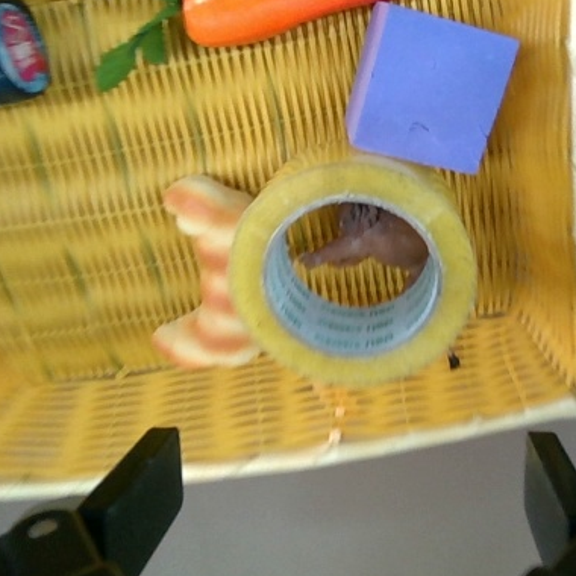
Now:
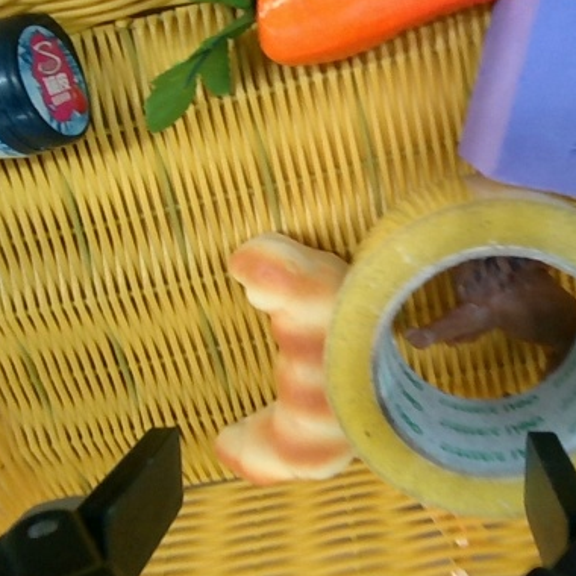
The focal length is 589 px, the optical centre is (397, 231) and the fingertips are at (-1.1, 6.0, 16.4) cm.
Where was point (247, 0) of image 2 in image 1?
out of view
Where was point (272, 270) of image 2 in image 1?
[196, 204]
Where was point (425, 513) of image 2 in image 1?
[314, 392]
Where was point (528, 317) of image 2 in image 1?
[390, 248]
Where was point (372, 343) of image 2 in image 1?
[261, 260]
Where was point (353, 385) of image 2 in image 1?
[248, 290]
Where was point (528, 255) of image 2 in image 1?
[371, 202]
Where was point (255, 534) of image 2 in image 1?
[184, 407]
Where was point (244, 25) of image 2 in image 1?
[174, 12]
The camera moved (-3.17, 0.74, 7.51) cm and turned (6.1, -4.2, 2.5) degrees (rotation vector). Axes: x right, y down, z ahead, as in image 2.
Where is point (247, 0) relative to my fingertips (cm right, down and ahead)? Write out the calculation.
Same point in image 1: out of view, so can't triangulate
Depth: about 21.8 cm
Right of the camera = (x - centre x) * depth / focal length = (247 - 397) * 21.8 / 589 = -5.6 cm
Down from the camera = (y - centre y) * depth / focal length = (0 - 231) * 21.8 / 589 = -8.5 cm
From the fingertips = (right, down, depth) - fingertips = (-5.6, -8.5, 21.8) - (-1.1, 6.0, 16.4) = (-4.5, -14.5, 5.4) cm
Between the fingers? no
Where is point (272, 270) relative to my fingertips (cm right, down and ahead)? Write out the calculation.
Same point in image 1: (196, 204)
Lens distortion: small
With the camera's turn undone = (196, 204) rotated by (-6.1, 4.2, -2.5) degrees = (243, 274)
Shift in x = 243 - 272 = -29 px
Pixels from centre = 243 - 397 = -154 px
Depth = (focal length * move right - pixels from centre * move ahead) / shift = (589 * (-3.17) - (-154) * 7.51) / (-29) = (-1867.13 - (-1156.54)) / (-29) = -710.59 / (-29) = 24.5 cm
Right of the camera = (x - centre x) * depth / focal length = (272 - 397) * 24.5 / 589 = -5.2 cm
Down from the camera = (y - centre y) * depth / focal length = (270 - 231) * 24.5 / 589 = 1.6 cm
From the fingertips = (right, down, depth) - fingertips = (-5.2, 1.6, 24.5) - (-1.1, 6.0, 16.4) = (-4.1, -4.4, 8.1) cm
Between the fingers? no
